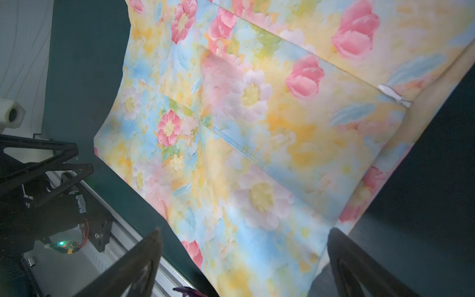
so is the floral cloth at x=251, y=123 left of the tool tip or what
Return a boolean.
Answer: false
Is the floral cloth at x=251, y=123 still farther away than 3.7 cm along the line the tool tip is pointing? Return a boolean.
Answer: true
